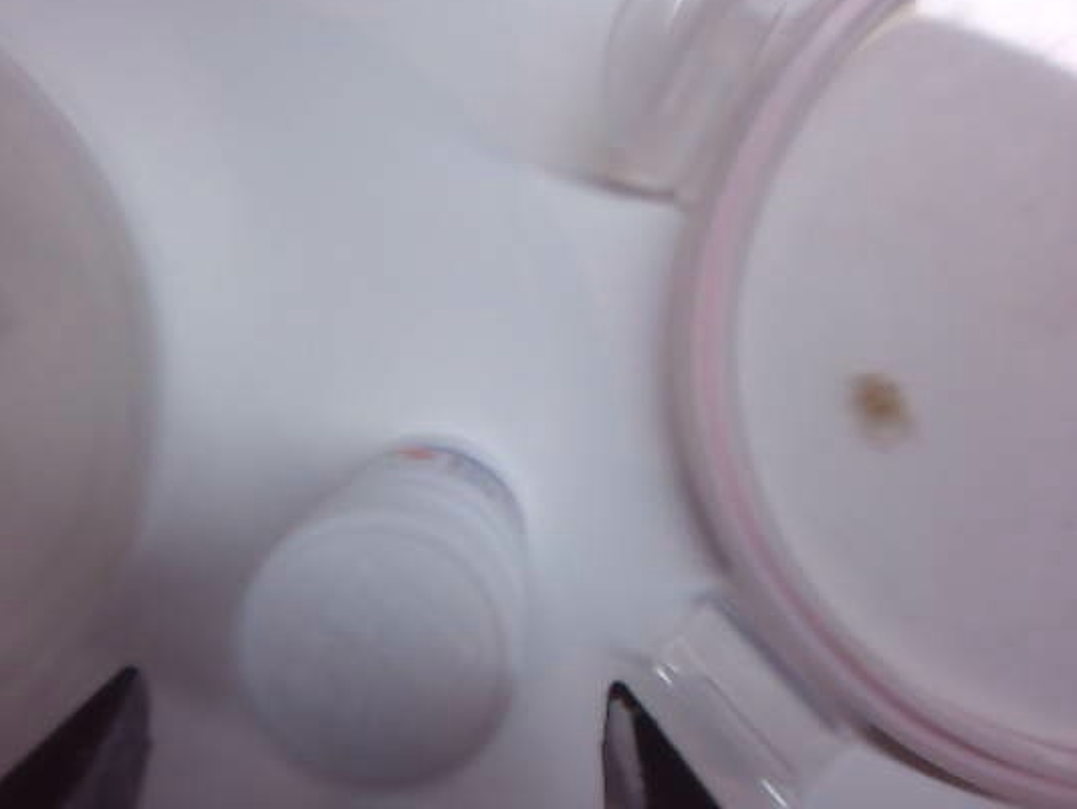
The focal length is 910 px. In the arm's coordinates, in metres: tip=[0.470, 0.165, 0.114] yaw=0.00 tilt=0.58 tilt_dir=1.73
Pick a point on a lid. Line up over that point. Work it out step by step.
Lid: pixel (888, 360)
Going straight down, the gripper lands at: (389, 651)
Error right in the image ≈ 0.073 m
Error up in the image ≈ 0.033 m
Image right, in the arm's axes = (cos(yaw), sin(yaw)) = (cos(0.00), sin(0.00)) = (1.000, 0.000)
Image up, in the arm's axes = (-sin(yaw), cos(yaw)) = (0.000, 1.000)
Move = error right * image right + error up * image up = 0.073 * (1.000, 0.000) + 0.033 * (0.000, 1.000) = (0.073, 0.033) m
New position = tip + move = (0.470, 0.165) + (0.073, 0.033) = (0.543, 0.198) m
Distance to move = sqrt(0.073^2 + 0.033^2) = 0.080 m
Lined up already (within 0.02 m)? 0.080 >= 0.02, so no
